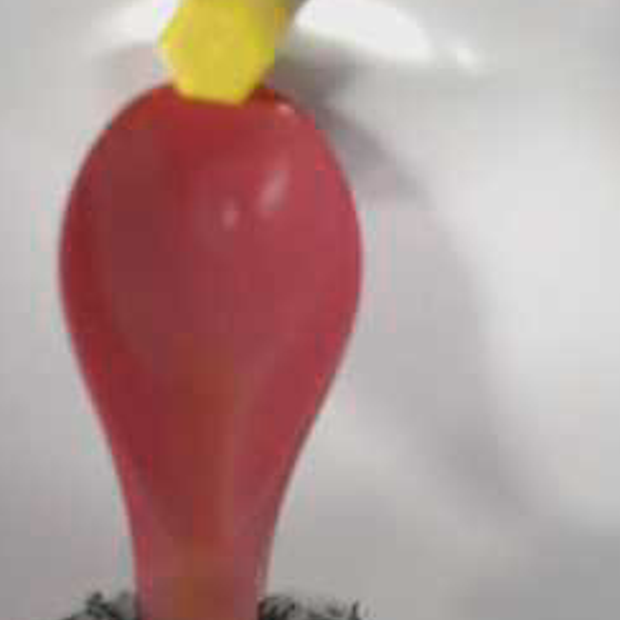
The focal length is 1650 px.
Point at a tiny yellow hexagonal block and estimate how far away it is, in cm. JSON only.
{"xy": [219, 41], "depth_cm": 20.2}
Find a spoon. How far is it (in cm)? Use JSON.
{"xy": [196, 357], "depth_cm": 17.9}
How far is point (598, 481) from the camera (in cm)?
21.1
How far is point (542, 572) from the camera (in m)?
0.21
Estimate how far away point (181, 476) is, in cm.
17.3
